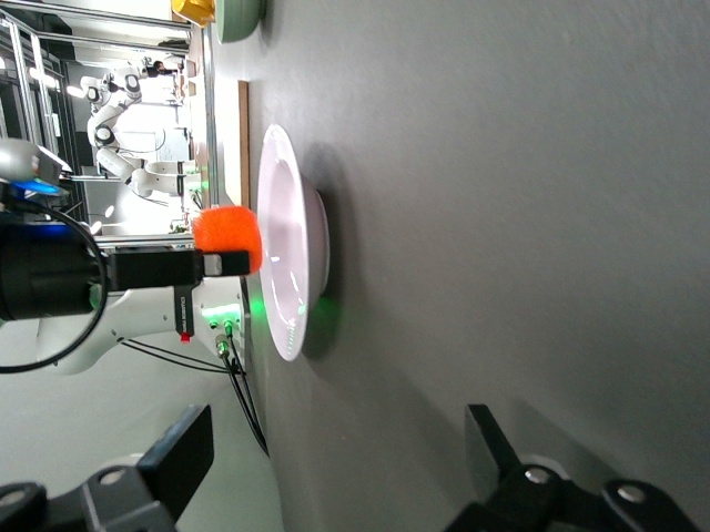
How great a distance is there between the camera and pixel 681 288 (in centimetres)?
10.9

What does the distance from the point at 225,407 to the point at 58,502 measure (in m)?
0.88

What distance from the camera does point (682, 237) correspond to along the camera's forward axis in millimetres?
108

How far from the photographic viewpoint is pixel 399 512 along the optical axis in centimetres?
27.0

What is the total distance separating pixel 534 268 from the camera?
155 millimetres

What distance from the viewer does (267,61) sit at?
560 mm

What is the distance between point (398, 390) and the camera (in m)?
0.26

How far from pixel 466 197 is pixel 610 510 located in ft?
0.42

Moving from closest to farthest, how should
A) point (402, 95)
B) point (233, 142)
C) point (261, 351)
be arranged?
point (402, 95) → point (261, 351) → point (233, 142)

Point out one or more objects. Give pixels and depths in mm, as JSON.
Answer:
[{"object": "orange", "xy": [227, 238], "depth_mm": 363}, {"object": "plate", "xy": [291, 255], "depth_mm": 436}]

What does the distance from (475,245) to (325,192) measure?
206mm

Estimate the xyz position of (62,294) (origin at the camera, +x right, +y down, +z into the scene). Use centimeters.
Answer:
(-22.0, 2.0, 31.7)

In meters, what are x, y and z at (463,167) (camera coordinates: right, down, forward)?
(0.046, -0.044, 0.189)

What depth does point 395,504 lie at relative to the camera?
0.27 m

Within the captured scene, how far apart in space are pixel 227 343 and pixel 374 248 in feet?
2.37

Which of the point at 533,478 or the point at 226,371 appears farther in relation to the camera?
the point at 226,371

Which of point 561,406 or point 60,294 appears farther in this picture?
point 60,294

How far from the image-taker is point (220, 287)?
0.90 meters
